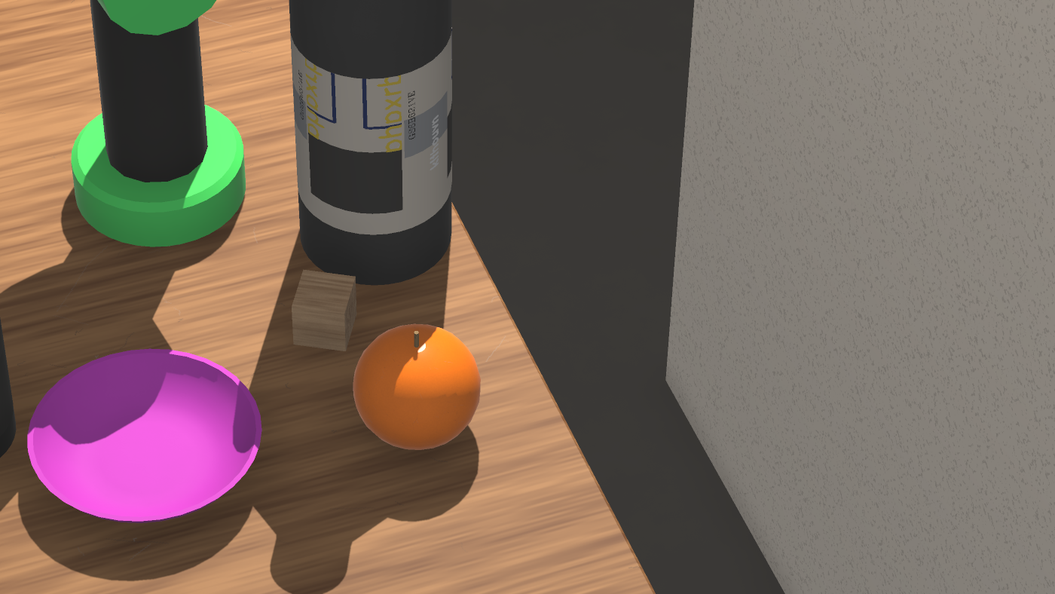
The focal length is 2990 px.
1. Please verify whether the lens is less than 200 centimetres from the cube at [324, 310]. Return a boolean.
true
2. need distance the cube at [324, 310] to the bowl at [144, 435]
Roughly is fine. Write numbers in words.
twelve centimetres
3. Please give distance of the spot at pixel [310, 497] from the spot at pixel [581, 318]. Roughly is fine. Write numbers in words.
one hundred five centimetres
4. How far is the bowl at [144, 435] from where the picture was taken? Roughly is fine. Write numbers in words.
one hundred sixty-one centimetres
